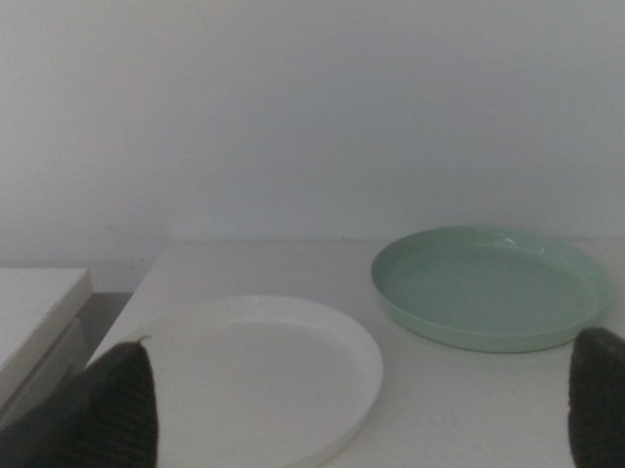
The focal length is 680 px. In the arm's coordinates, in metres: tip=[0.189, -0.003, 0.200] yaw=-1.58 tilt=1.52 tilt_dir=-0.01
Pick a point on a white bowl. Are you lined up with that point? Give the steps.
White bowl: pixel (249, 382)
Spot straight below the gripper: below the picture
Gap right in the picture ~ -0.066 m
Gap up in the picture ~ 0.285 m
Picture right, in the arm's axes = (cos(yaw), sin(yaw)) = (cos(-1.58), sin(-1.58)) = (-0.009, -1.000)
Picture up, in the arm's axes = (-sin(yaw), cos(yaw)) = (1.000, -0.009)
Move = gap right * picture right + gap up * picture up = -0.066 * (-0.009, -1.000) + 0.285 * (1.000, -0.009) = (0.286, 0.063) m
Target = tip + move = (0.189, -0.003) + (0.286, 0.063) = (0.475, 0.060) m
Length of the move = sqrt(0.286**2 + 0.063**2) = 0.293 m
Lined up (within 0.02 m)? 0.293 >= 0.02, so no
